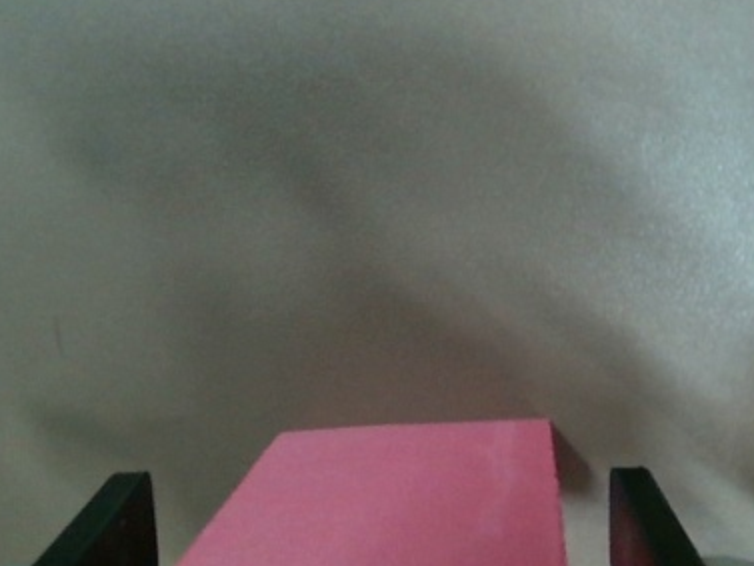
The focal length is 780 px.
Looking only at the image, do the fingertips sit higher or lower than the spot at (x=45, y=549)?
higher

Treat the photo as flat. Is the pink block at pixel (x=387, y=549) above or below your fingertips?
below

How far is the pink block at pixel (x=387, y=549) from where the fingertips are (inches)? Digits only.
1.9

